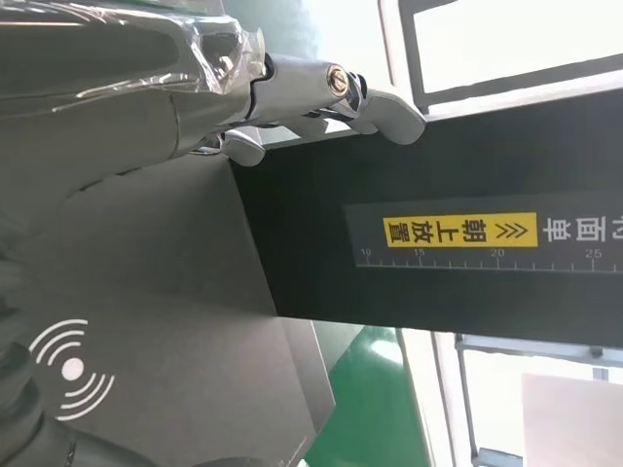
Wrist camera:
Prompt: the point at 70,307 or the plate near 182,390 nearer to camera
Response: The point at 70,307 is closest.

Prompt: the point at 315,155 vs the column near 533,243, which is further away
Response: The point at 315,155 is further.

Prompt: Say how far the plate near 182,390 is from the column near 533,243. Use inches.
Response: ~8 inches

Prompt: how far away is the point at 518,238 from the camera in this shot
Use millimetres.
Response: Its depth is about 216 millimetres.

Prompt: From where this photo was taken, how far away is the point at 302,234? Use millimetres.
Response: About 290 millimetres from the camera.

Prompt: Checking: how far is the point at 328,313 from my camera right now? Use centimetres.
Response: It's roughly 31 centimetres from the lens.

